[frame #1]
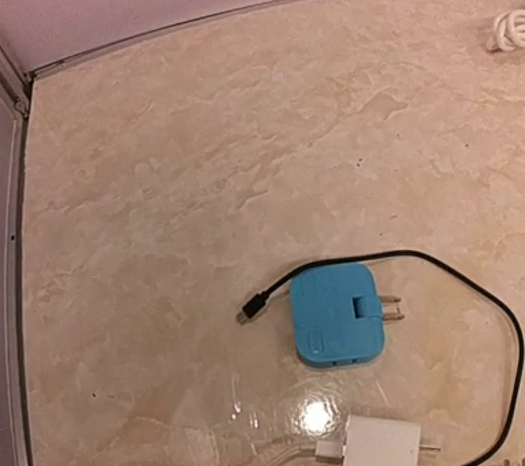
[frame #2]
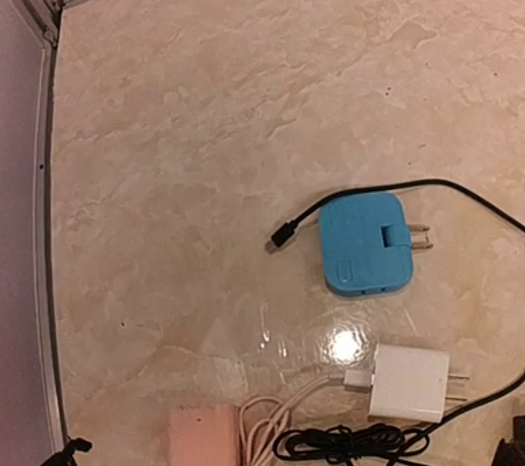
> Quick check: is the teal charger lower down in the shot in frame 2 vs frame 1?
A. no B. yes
A
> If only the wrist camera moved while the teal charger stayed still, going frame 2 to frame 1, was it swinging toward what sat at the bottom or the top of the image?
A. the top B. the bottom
A
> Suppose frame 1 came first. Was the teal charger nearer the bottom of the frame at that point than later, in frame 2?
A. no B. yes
B
